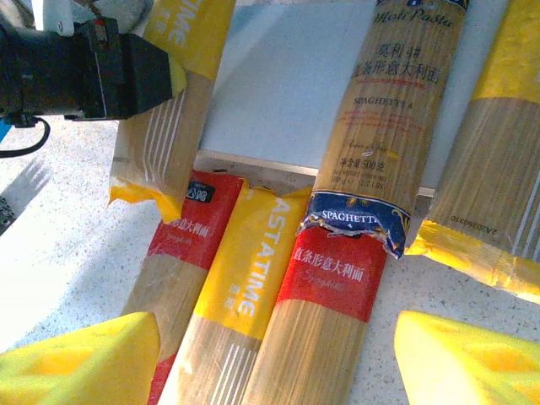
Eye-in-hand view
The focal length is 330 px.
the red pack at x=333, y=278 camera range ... 0.285 m
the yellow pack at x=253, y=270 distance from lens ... 0.310 m
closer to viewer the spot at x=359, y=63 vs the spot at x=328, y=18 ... the spot at x=359, y=63
